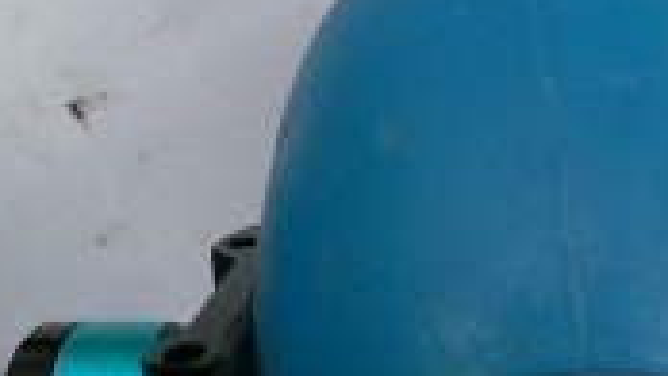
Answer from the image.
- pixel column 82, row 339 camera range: 9.4 centimeters.
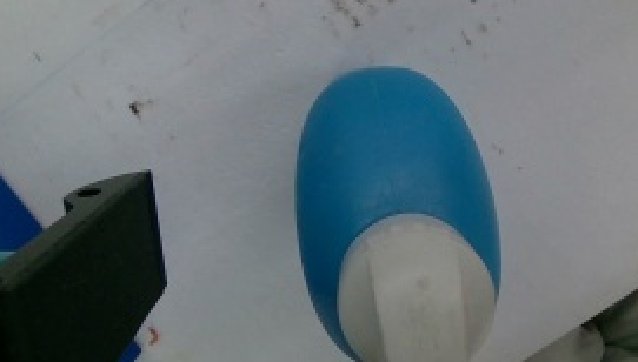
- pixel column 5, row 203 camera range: 28.9 centimeters.
